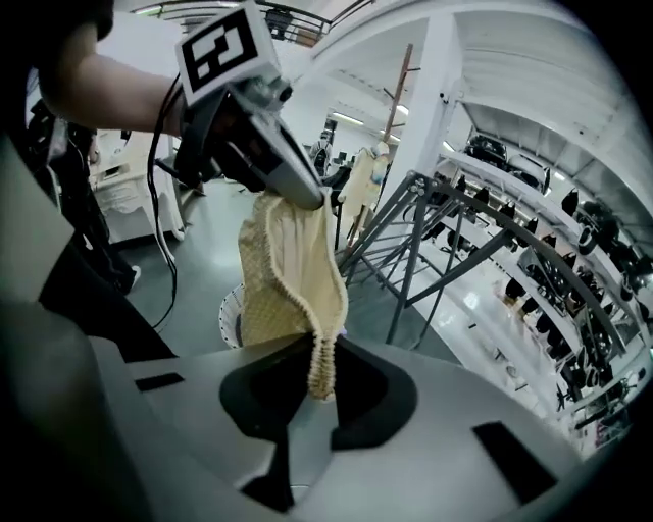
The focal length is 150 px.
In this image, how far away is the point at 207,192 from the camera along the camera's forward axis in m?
2.381

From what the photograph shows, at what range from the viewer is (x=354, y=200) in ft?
3.256

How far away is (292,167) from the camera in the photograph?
11.8 centimetres

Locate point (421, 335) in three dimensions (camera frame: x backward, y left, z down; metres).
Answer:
(-0.842, -0.613, 0.508)

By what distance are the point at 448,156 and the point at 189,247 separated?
2.300 metres

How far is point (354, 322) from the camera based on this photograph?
3.257 ft

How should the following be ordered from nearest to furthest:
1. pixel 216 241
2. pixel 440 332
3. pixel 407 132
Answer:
pixel 407 132
pixel 440 332
pixel 216 241

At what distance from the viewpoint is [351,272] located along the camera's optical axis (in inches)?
27.65

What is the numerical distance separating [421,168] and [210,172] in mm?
1261

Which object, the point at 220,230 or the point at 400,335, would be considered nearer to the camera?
the point at 400,335

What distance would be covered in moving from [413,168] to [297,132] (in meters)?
3.756

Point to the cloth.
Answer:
(291,280)

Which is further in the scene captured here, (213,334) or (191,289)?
(191,289)

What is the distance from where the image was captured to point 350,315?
3.382ft

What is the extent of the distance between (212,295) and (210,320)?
0.207m

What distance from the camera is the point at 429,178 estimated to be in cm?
31.0

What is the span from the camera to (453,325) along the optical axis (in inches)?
48.16

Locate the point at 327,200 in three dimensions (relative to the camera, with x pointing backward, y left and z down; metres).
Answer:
(-0.159, 0.000, -0.061)
